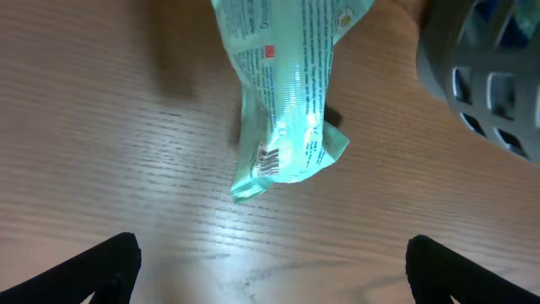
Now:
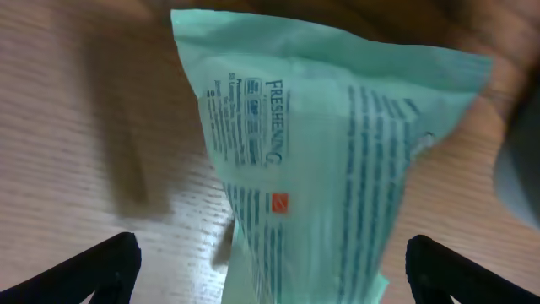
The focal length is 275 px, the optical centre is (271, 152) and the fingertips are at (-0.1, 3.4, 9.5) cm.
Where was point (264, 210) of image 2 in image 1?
[261, 58]
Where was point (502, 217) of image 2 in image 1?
[428, 100]
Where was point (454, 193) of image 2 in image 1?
[390, 80]
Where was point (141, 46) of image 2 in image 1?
out of view
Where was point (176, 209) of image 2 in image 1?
[201, 99]
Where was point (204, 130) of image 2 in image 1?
[221, 24]
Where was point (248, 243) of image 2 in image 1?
[253, 83]
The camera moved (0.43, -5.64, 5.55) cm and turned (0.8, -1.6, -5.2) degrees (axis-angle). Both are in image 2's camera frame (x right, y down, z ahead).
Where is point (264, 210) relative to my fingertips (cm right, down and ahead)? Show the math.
Match in image 1: (261, 58)
Lens distortion: small
Without the rotation = (261, 58) rotated by (-0.8, 1.6, 5.2) degrees = (277, 62)
Shift in y = 62 - 210 = -148 px
Pixels from centre = 62 - 152 = -90 px
Depth = (focal length × move down - pixels from centre × move ahead) / shift = (275 × (-5.64) - (-90) × 5.55) / (-148) = (-1551 - (-499.5)) / (-148) = -1051.5 / (-148) = 7.1 cm
Right of the camera = (x - centre x) × depth / focal length = (264 - 271) × 7.1 / 275 = -0.2 cm
Down from the camera = (y - centre y) × depth / focal length = (210 - 152) × 7.1 / 275 = 1.5 cm
From the fingertips = (right, down, depth) - fingertips = (-0.2, 1.5, 7.1) - (-0.1, 3.4, 9.5) = (-0.1, -1.9, -2.4) cm
Between the fingers? no
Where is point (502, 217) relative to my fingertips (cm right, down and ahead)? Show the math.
Match in image 1: (428, 100)
Lens distortion: small
Without the rotation = (428, 100) rotated by (-0.8, 1.6, 5.2) degrees = (442, 118)
Shift in y = 118 - 217 = -99 px
Pixels from centre = 118 - 152 = -34 px
Depth = (focal length × move down - pixels from centre × move ahead) / shift = (275 × (-5.64) - (-34) × 5.55) / (-99) = (-1551 - (-188.7)) / (-99) = -1362.3 / (-99) = 13.8 cm
Right of the camera ≈ 11.8 cm
Down from the camera ≈ 3.3 cm
From the fingertips = (right, down, depth) - fingertips = (11.8, 3.3, 13.8) - (-0.1, 3.4, 9.5) = (11.9, -0.1, 4.3) cm
Between the fingers? no
